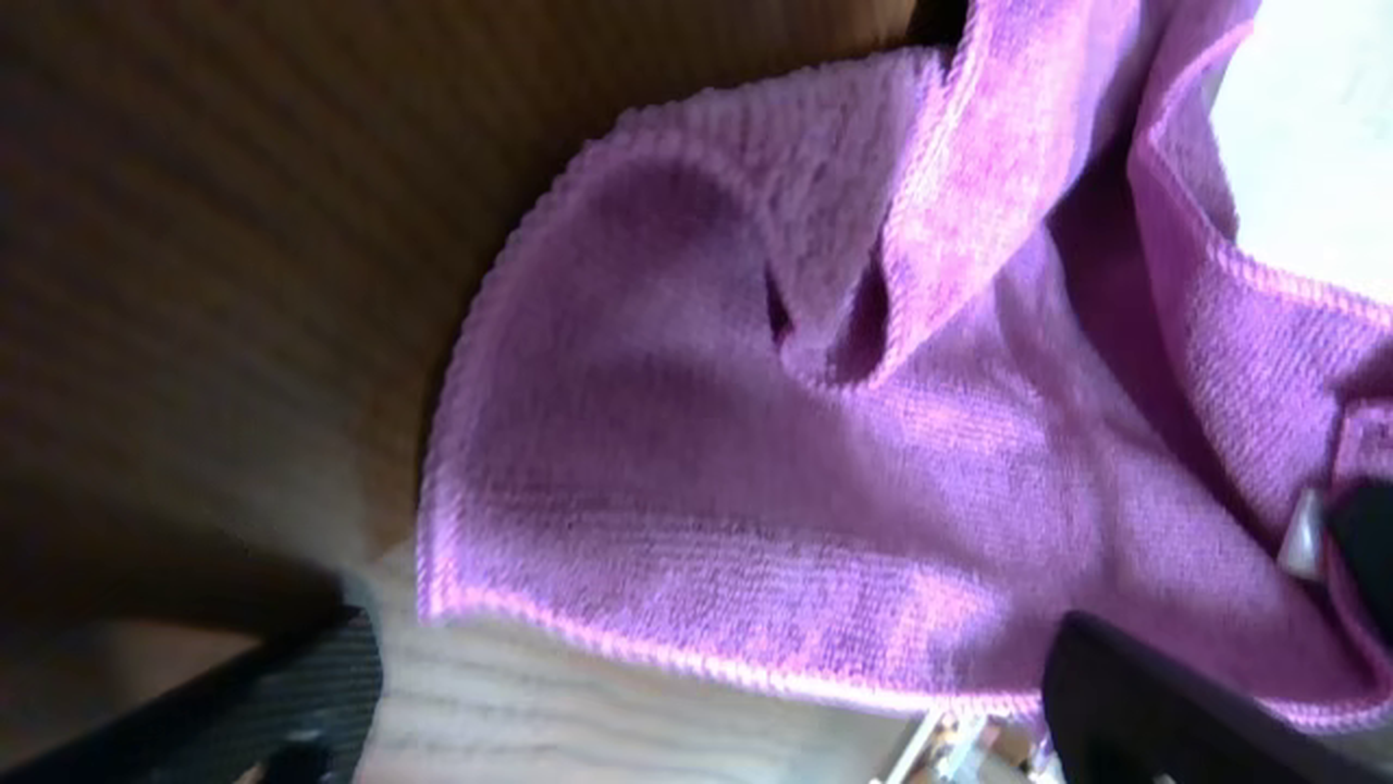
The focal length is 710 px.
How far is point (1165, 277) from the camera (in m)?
0.17
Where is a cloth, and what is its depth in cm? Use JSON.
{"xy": [897, 395], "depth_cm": 15.3}
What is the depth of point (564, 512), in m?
0.10
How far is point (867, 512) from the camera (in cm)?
13.2
